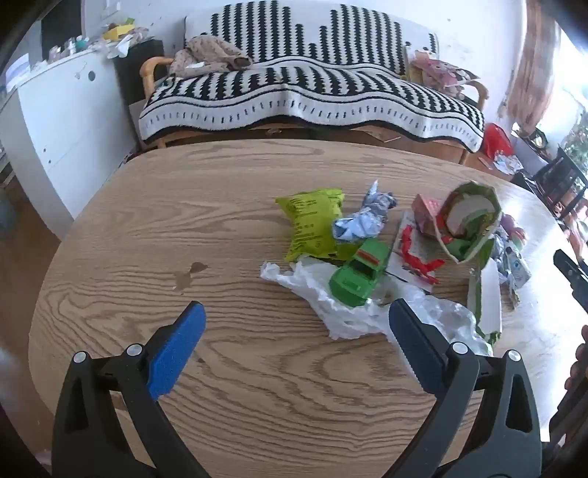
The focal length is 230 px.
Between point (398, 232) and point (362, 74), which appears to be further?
point (362, 74)

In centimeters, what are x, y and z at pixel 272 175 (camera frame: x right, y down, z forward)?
(-3.3, -9.4, 32.4)

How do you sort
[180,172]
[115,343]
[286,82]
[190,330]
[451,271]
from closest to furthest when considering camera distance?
[190,330] → [115,343] → [451,271] → [180,172] → [286,82]

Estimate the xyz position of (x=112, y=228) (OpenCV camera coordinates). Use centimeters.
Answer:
(-27.2, -1.5, 25.5)

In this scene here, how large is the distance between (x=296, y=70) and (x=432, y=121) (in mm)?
631

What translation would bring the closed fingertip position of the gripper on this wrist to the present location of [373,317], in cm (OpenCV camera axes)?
(6.3, 2.8, 3.4)

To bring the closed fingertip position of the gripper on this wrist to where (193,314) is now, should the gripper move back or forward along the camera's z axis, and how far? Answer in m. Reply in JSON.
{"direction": "back", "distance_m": 0.034}

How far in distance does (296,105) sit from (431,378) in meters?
0.867

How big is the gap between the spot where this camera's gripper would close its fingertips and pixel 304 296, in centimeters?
6.5

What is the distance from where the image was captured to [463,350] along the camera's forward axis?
0.058 m

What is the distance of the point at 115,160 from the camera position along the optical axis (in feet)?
3.329

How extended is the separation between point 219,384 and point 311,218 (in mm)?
170

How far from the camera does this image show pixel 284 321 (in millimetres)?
192

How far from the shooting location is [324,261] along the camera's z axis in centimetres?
22.4

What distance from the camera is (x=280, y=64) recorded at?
0.960m

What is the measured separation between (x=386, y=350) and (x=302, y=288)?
3.81 inches

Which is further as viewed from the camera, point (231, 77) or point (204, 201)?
point (231, 77)

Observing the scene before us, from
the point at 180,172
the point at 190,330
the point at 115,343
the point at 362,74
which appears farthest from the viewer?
the point at 362,74

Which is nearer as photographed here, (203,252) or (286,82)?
(203,252)

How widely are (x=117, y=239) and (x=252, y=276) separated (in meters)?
0.208

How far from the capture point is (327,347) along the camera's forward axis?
177 millimetres

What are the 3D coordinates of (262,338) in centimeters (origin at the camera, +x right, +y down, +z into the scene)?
(-2.8, 8.6, 18.0)

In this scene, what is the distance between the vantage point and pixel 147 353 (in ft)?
0.203

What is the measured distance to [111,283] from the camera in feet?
0.659

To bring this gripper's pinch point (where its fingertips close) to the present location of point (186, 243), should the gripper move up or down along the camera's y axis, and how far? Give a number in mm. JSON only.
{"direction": "up", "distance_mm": 30}

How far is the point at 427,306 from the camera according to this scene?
0.481 feet

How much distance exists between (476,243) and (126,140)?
170.9cm
